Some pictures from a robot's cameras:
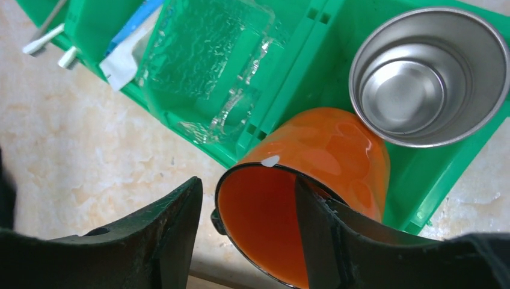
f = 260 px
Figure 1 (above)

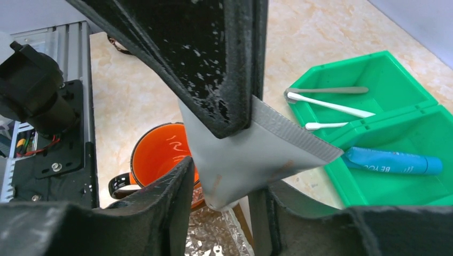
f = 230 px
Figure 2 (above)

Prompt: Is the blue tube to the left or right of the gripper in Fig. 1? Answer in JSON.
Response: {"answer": "left"}

